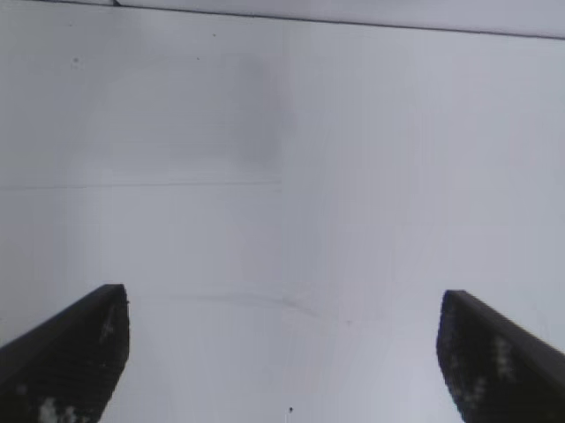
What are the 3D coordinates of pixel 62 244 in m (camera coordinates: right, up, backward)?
(-0.141, -0.027, -0.288)

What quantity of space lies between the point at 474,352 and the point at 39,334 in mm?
93

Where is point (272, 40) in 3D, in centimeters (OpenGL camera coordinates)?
(-0.8, 10.2, -28.6)

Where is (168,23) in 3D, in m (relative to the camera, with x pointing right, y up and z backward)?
(-0.074, 0.113, -0.288)

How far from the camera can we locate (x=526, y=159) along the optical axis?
28.2 cm

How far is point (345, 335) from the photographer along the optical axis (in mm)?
283

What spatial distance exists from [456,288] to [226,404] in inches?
6.33

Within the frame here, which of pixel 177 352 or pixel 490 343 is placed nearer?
pixel 490 343

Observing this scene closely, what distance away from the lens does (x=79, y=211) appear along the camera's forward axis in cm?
28.8

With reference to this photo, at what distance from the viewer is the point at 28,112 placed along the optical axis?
0.290 metres

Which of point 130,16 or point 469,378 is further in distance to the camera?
point 130,16

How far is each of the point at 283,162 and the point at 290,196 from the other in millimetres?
22

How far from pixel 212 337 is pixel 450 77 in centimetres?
22.1

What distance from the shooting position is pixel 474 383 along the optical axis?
104 mm

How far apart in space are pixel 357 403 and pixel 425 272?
0.298ft

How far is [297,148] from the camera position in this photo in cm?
28.6

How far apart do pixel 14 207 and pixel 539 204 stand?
0.328 m

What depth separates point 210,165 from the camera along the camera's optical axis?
0.287 metres

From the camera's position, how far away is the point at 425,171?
11.16 inches

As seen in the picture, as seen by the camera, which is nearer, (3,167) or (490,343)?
(490,343)

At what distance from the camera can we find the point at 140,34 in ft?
0.946
